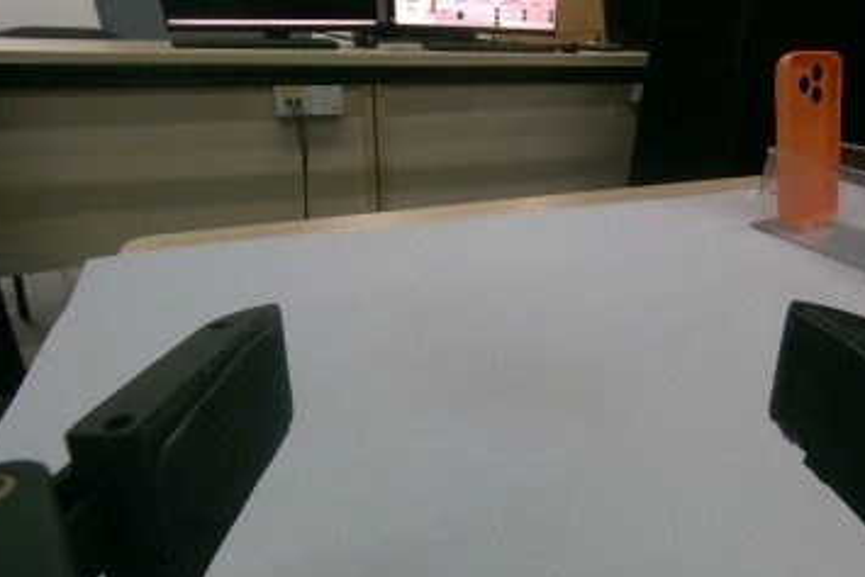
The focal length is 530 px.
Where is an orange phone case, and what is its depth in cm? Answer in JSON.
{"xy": [810, 69], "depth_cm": 46.5}
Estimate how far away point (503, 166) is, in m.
1.747
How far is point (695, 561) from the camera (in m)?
0.185
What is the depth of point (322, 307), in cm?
33.5
